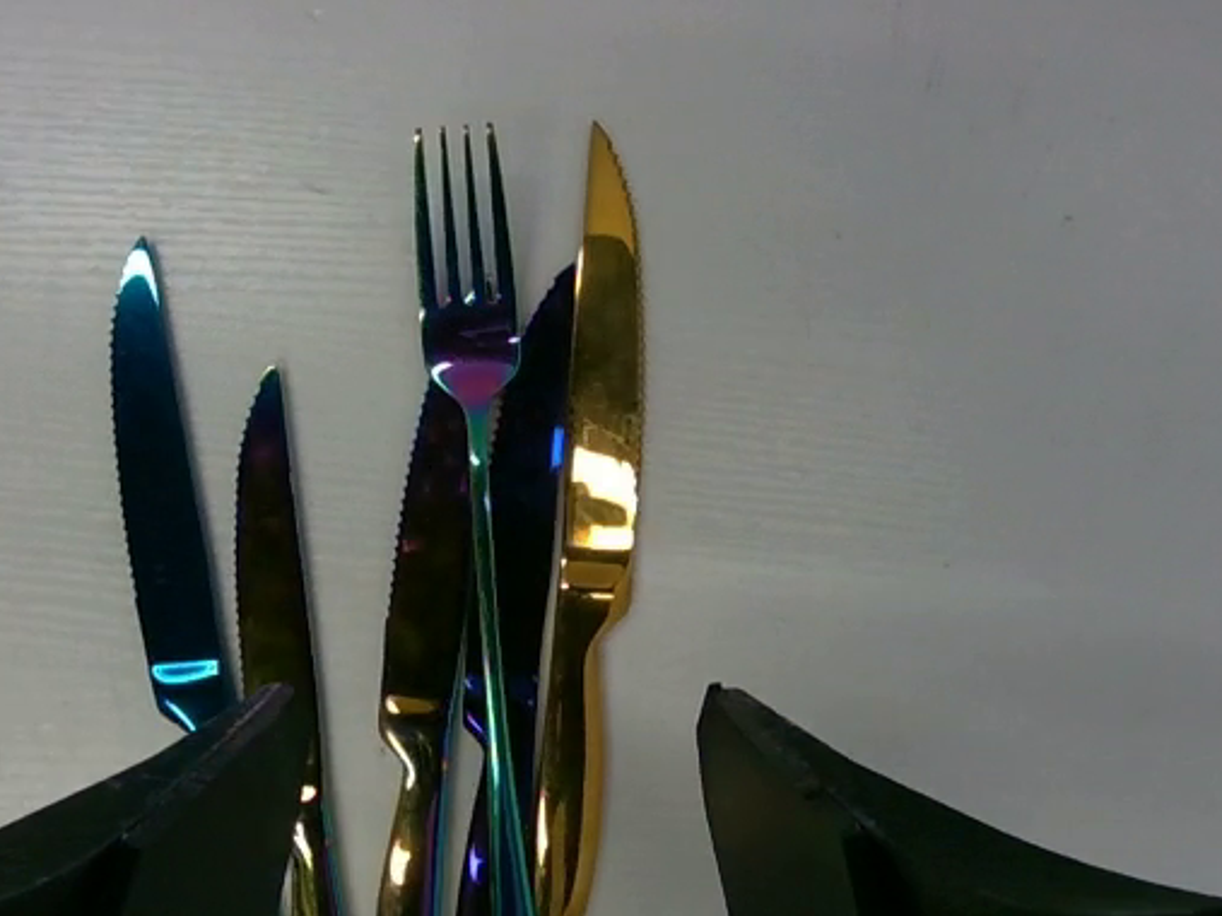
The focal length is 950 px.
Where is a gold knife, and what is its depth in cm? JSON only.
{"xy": [606, 427], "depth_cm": 23.1}
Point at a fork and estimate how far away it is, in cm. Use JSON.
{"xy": [466, 326], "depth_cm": 22.7}
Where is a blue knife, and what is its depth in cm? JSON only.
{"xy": [165, 543], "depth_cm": 23.6}
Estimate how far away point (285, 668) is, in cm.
24.0
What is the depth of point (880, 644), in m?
0.242
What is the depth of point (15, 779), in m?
0.247
